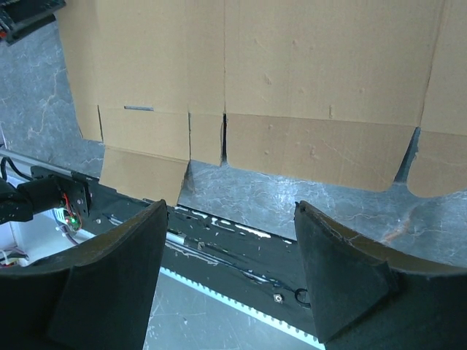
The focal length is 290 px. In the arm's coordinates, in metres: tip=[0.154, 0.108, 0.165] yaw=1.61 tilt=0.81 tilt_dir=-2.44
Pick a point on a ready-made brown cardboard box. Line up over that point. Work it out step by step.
Ready-made brown cardboard box: at (325, 87)
Spot straight below the gripper: (318, 155)
Error right in the image: about 0.002 m
Error up in the image: about 0.064 m
Image right, in the arm's axes = (cos(yaw), sin(yaw)) = (cos(1.61), sin(1.61)) = (-0.039, 0.999)
Image up, in the arm's axes = (-sin(yaw), cos(yaw)) = (-0.999, -0.039)
Move = error right * image right + error up * image up = 0.002 * (-0.039, 0.999) + 0.064 * (-0.999, -0.039) = (-0.064, 0.000) m
New position = tip + move = (0.154, 0.108) + (-0.064, 0.000) = (0.090, 0.108) m
Length of the move = sqrt((-0.064)^2 + 0.000^2) = 0.064 m
Lined up to begin with (within 0.02 m)? 0.064 >= 0.02, so no
